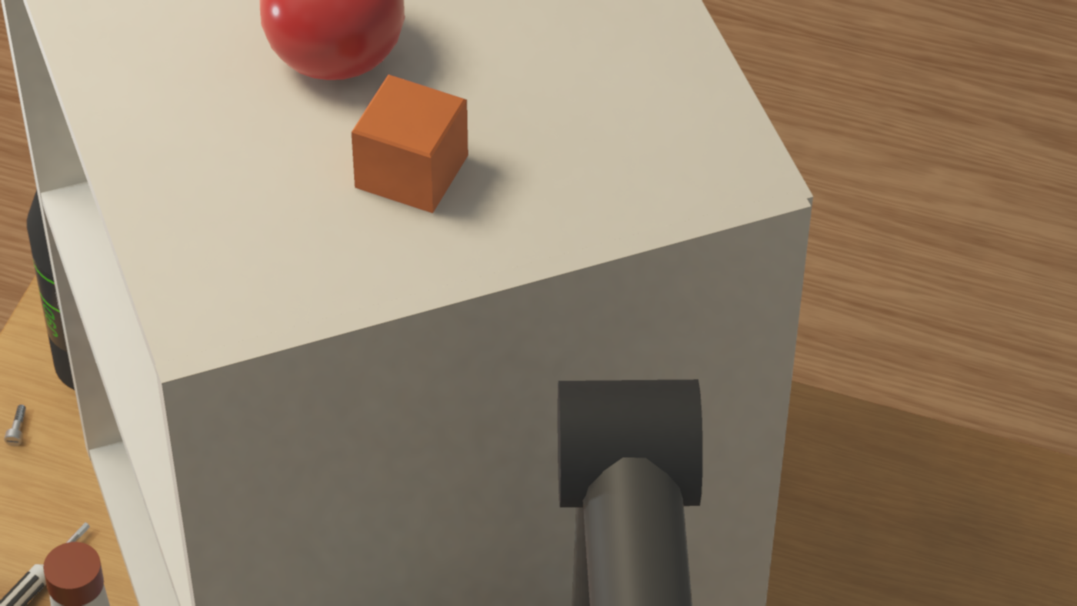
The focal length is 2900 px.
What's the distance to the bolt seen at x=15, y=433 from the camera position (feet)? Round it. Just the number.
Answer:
6
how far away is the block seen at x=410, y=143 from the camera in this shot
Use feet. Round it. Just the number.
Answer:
4
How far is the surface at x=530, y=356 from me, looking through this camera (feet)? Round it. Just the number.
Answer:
4
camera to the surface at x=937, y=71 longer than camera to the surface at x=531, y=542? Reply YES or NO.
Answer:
YES
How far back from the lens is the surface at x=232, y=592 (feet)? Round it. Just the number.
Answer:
5
